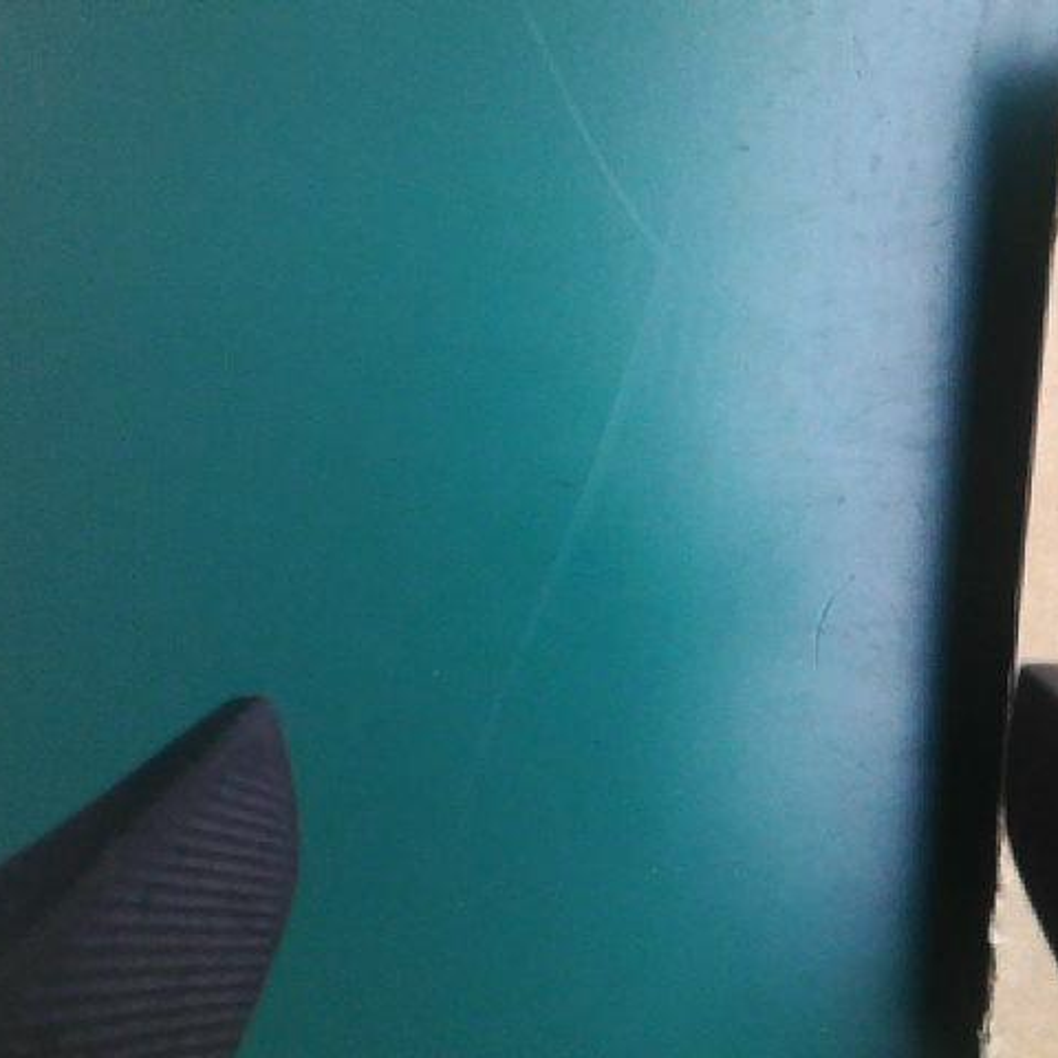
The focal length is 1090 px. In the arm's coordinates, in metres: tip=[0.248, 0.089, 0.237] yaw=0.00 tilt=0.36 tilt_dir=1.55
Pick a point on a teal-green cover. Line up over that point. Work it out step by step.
Teal-green cover: pixel (459, 375)
Going straight down, the gripper lands at: (635, 591)
Error right in the image ~ -0.045 m
Error up in the image ~ 0.059 m
Image right, in the arm's axes = (cos(yaw), sin(yaw)) = (cos(0.00), sin(0.00)) = (1.000, 0.000)
Image up, in the arm's axes = (-sin(yaw), cos(yaw)) = (0.000, 1.000)
Move = error right * image right + error up * image up = -0.045 * (1.000, 0.000) + 0.059 * (0.000, 1.000) = (-0.045, 0.059) m
Goal = tip + move = (0.248, 0.089) + (-0.045, 0.059) = (0.203, 0.148) m
Length of the move = sqrt((-0.045)**2 + 0.059**2) = 0.074 m
Lined up before the move (within 0.02 m)? 0.074 >= 0.02, so no
